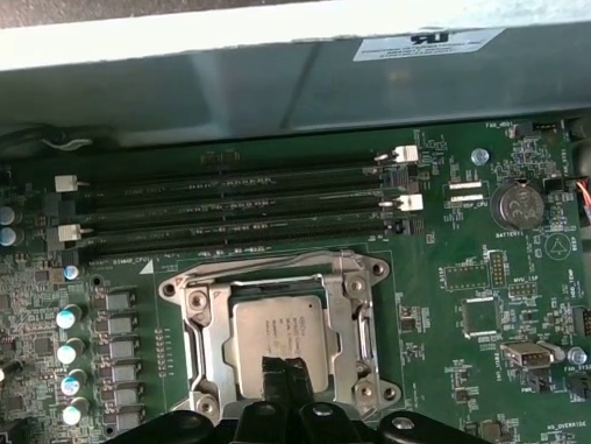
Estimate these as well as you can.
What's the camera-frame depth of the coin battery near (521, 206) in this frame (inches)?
roughly 8.0in

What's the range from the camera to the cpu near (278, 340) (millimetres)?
roughly 197mm

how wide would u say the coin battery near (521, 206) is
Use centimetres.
roughly 2.3cm

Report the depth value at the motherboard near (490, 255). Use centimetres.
roughly 20.9cm

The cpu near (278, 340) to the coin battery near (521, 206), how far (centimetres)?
roughly 12.3cm

